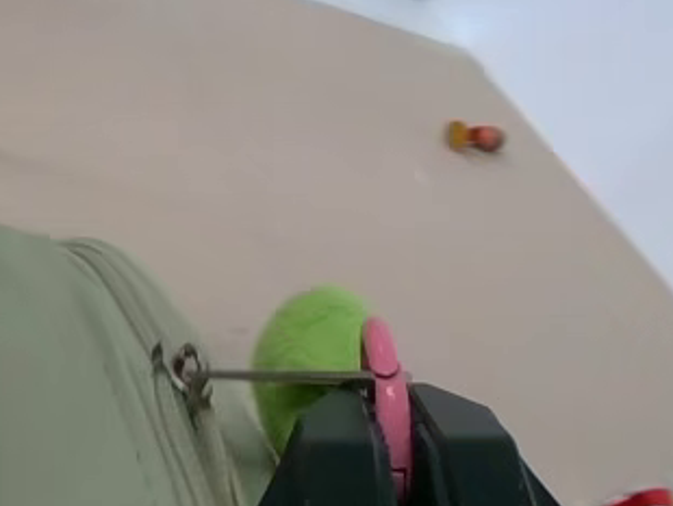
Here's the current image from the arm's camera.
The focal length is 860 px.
Depth-wise, pixel (478, 142) or pixel (452, 55): which comes first? Tell me briefly. -> Should be pixel (478, 142).
Say the depth of pixel (483, 166). Report lengths in inches. Tell me briefly. -> Close to 29 in.
What's the camera's distance to pixel (500, 114)? Report lengths in inches. Tell me briefly. -> Looks like 34 in.
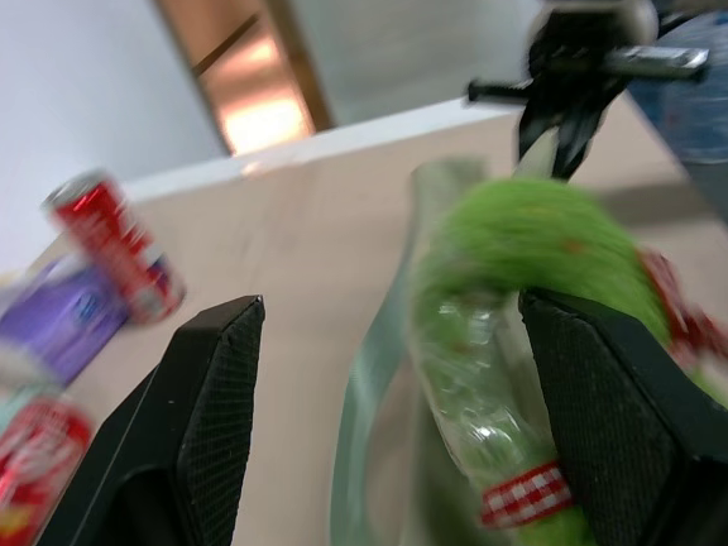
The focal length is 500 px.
Depth-wise, the plush @ (512, 282) or pixel (5, 499): which comes first? Tell me briefly. -> Should be the plush @ (512, 282).
Say the depth of pixel (669, 330). Report lengths in inches. Tell me briefly. -> Close to 4 in.
What's the camera's distance to pixel (63, 430)? Report lengths in inches. Tell me briefly. -> Looks like 13 in.
